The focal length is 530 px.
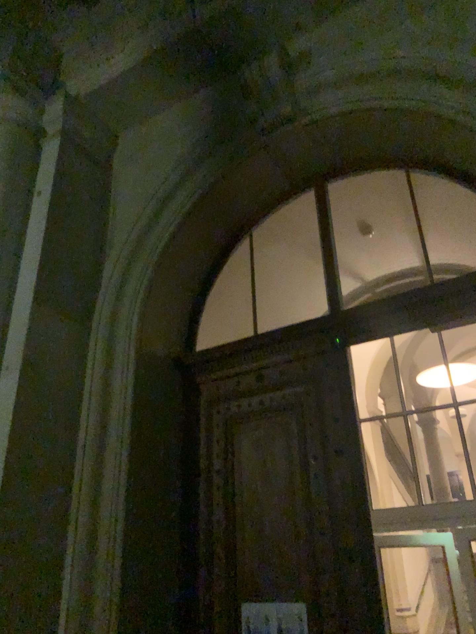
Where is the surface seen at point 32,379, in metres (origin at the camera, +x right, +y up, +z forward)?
(-1.28, -0.43, 3.32)

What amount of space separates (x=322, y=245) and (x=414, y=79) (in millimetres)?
1194

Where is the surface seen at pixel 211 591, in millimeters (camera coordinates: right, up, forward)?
(-160, -1725, 3256)

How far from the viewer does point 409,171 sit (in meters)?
3.73

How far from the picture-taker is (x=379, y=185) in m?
4.23

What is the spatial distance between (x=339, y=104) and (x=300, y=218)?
134cm

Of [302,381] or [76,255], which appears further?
[76,255]

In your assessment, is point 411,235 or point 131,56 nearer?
point 131,56

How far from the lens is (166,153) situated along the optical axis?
4.19 metres

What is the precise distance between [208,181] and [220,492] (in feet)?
7.20

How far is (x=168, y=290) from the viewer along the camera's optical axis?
399 cm

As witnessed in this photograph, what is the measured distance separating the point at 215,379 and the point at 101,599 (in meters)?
1.55

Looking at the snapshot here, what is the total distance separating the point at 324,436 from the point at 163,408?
1.18 meters

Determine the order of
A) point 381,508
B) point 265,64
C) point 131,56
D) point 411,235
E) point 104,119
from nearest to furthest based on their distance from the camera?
point 381,508 → point 265,64 → point 131,56 → point 104,119 → point 411,235

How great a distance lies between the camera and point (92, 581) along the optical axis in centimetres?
296

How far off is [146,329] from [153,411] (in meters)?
0.58

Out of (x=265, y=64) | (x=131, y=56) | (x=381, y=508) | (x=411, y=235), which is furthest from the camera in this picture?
(x=411, y=235)

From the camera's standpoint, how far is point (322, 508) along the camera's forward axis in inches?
122

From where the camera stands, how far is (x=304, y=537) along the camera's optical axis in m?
3.10

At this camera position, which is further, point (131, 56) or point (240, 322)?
point (240, 322)

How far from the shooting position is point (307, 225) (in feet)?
15.4

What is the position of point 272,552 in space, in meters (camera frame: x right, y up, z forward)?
(0.21, -1.45, 3.18)

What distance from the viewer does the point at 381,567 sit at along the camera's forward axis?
2.79 m
